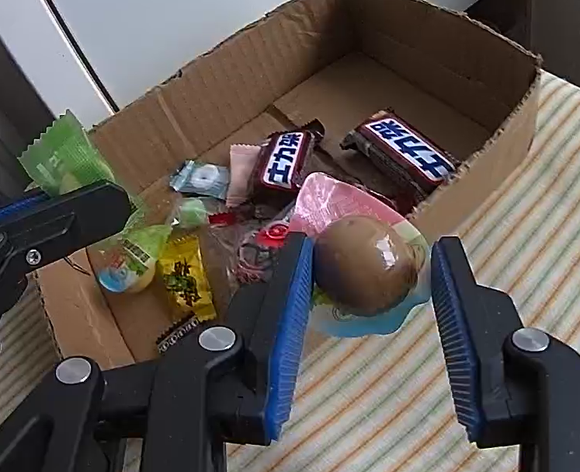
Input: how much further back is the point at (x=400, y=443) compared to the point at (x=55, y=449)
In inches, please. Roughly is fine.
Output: 5 inches behind.
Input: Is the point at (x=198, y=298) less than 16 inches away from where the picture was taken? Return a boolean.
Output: true
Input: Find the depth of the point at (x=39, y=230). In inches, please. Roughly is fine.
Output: Roughly 5 inches.
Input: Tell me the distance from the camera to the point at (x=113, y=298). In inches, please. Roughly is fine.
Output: 11 inches.
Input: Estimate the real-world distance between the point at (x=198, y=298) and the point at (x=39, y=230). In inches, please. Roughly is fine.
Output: The distance is about 5 inches.
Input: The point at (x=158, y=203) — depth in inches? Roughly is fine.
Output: Its depth is about 12 inches.
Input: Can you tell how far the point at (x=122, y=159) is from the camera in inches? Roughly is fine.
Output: Roughly 11 inches.
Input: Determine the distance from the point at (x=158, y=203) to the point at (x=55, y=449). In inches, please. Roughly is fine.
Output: It's about 10 inches.
